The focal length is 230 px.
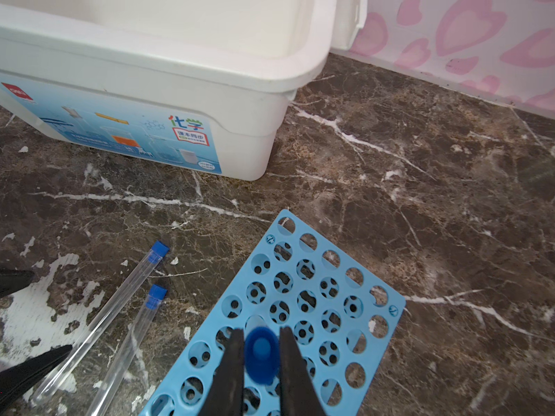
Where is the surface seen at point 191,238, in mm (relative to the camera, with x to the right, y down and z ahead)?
(-96, 32, 252)

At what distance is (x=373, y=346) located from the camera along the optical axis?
190 millimetres

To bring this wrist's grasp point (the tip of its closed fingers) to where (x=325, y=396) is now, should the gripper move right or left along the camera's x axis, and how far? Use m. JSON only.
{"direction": "right", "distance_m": 0.044}

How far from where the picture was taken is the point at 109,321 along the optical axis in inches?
8.52

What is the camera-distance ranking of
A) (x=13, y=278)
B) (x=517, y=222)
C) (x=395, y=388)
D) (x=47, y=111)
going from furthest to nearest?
(x=517, y=222) > (x=395, y=388) > (x=47, y=111) > (x=13, y=278)

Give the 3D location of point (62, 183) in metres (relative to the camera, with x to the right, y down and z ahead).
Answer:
(-0.251, -0.026, 0.251)

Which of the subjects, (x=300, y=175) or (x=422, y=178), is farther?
(x=422, y=178)

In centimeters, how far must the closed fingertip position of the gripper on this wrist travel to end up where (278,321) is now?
9.9

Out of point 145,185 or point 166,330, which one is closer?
point 166,330

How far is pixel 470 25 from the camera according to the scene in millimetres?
336

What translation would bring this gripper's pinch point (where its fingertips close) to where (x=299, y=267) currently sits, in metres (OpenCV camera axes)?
(0.027, -0.002, 0.111)

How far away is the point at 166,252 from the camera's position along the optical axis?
238 millimetres

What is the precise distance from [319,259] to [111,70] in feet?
0.644

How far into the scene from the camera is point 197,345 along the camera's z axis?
17.3 cm

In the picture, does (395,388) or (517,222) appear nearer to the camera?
(395,388)

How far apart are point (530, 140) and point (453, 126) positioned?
0.365 feet

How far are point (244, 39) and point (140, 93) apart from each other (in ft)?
0.713

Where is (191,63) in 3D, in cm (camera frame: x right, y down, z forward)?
(-4.3, -6.7, 11.2)

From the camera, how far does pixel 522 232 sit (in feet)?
1.014

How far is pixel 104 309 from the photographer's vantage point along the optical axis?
21.9 cm

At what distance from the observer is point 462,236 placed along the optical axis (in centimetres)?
29.6

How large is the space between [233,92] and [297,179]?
165 mm

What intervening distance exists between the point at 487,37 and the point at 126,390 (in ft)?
1.923

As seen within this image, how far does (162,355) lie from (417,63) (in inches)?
20.09

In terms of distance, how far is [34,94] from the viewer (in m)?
0.174

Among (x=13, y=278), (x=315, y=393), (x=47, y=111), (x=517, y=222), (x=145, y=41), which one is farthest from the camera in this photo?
(x=517, y=222)

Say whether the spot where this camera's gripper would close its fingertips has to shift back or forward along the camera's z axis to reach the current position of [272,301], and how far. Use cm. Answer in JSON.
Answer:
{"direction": "forward", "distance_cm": 9.6}
